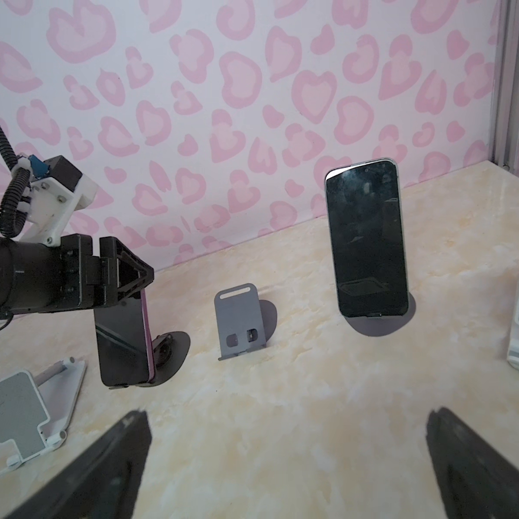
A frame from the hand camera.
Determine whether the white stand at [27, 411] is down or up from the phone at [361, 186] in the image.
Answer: down
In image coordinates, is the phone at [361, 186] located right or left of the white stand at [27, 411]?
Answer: right
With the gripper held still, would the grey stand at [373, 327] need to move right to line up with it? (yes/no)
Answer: no
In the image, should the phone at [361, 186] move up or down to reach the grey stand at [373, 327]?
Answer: down
